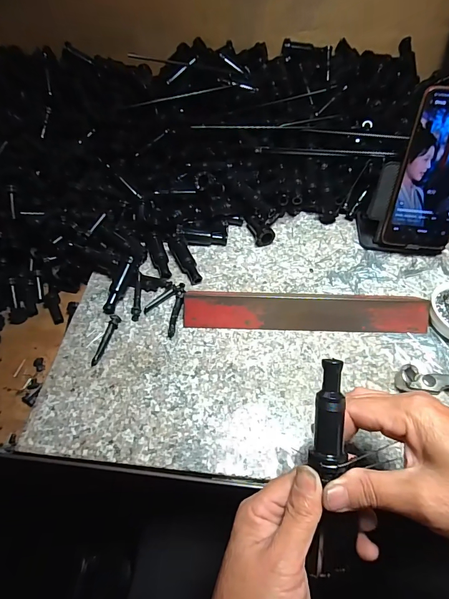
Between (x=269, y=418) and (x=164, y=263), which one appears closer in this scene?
(x=269, y=418)

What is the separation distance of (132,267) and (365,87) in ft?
1.43

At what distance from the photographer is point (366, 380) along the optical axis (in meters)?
0.34

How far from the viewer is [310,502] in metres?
0.21

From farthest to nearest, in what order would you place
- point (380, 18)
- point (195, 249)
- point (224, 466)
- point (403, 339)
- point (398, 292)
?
point (380, 18)
point (195, 249)
point (398, 292)
point (403, 339)
point (224, 466)

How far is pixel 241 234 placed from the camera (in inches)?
18.71

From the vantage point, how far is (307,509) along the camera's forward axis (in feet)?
0.68

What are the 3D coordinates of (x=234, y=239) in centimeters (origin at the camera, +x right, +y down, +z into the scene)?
(1.3, -8.0, 46.8)

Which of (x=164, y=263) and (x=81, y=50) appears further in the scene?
(x=81, y=50)

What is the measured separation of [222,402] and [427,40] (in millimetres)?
612

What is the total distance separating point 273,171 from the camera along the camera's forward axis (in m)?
0.48

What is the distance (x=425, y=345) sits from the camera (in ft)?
1.21

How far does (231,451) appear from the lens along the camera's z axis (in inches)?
12.01

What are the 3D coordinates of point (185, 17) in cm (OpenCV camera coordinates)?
(-6.2, -44.6, 55.3)

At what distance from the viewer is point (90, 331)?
38.0 centimetres

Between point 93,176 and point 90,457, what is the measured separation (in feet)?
1.16

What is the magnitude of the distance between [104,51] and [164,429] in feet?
2.05

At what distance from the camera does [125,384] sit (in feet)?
1.13

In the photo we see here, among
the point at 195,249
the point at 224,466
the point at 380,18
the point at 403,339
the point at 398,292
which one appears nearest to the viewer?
the point at 224,466

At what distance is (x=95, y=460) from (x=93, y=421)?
3.4 centimetres

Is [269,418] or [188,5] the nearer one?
[269,418]

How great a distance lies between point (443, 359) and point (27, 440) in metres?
0.41

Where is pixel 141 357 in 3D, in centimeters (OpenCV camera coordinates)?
(-8.6, 6.0, 36.0)
